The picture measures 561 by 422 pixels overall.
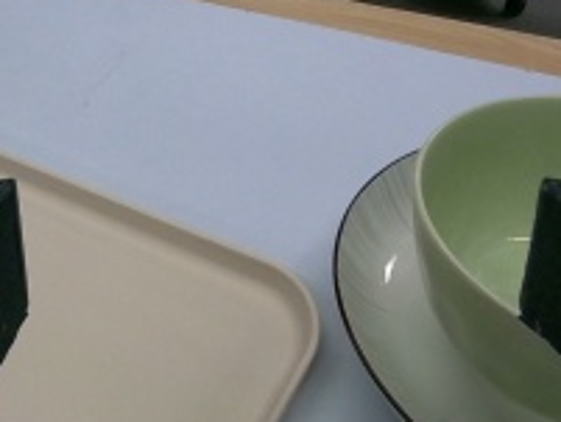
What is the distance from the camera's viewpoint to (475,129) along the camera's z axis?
225 mm

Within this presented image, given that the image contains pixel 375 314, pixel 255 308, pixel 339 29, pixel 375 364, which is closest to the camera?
pixel 375 364

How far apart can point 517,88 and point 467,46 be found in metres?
0.090

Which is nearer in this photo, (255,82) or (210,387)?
(210,387)

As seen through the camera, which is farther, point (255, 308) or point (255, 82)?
point (255, 82)

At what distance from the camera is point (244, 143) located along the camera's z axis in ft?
1.071

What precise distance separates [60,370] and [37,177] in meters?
0.109

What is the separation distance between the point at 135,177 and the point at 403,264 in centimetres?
14.1

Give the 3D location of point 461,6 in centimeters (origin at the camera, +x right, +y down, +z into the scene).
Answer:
(50.9, -57.8, 173.5)

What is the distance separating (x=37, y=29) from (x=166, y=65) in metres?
0.120

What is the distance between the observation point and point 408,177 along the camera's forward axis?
10.43 inches

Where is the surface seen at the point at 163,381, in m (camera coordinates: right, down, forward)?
(-0.042, 0.061, 0.218)

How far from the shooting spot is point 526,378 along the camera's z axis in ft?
0.578

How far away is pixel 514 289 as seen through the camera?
0.775ft

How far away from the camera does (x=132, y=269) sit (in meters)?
0.256

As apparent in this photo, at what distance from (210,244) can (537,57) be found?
0.988 ft

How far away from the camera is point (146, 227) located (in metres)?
0.268

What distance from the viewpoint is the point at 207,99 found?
359mm

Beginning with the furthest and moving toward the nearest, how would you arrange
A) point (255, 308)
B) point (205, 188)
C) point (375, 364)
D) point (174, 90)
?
point (174, 90) → point (205, 188) → point (255, 308) → point (375, 364)

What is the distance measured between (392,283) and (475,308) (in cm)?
6.2

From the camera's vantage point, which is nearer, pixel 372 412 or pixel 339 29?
pixel 372 412

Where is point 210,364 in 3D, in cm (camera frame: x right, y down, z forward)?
(-2.6, 5.6, 22.4)

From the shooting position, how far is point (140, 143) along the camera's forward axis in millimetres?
324
